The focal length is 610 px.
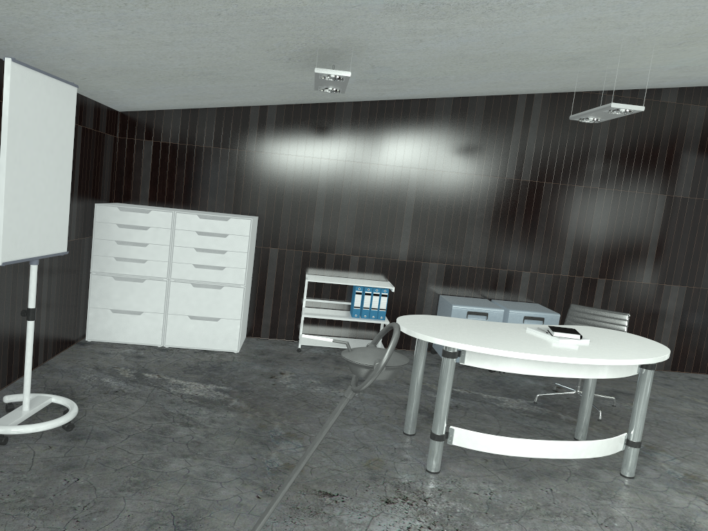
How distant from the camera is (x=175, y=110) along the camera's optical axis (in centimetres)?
559

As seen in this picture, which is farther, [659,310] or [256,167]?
[659,310]

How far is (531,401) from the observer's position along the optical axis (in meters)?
4.77

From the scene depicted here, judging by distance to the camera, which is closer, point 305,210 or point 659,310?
point 305,210

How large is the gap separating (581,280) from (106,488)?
4.76m

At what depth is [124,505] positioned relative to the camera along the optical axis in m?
2.68

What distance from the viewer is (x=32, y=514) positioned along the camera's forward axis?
254 centimetres

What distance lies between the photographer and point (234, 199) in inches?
225

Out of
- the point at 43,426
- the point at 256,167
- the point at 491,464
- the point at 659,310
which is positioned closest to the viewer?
the point at 43,426

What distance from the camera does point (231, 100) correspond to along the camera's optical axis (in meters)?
5.28

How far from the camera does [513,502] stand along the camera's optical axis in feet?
10.1

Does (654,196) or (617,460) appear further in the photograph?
(654,196)

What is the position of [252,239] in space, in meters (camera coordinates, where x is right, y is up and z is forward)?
(-0.89, 0.23, 5.33)

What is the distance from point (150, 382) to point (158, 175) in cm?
215

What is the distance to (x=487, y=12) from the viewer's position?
3.06 meters

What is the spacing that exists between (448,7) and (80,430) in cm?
295

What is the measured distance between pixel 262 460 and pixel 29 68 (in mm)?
2278

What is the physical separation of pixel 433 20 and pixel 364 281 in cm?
298

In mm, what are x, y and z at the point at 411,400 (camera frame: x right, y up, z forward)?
(351, -832, 3773)

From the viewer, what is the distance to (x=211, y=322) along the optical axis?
17.2 ft

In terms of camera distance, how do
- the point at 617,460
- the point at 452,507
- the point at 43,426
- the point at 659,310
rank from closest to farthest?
the point at 452,507 < the point at 43,426 < the point at 617,460 < the point at 659,310

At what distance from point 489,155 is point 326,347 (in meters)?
2.39

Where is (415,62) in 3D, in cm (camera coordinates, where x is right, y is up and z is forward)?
(41, 137, 413)
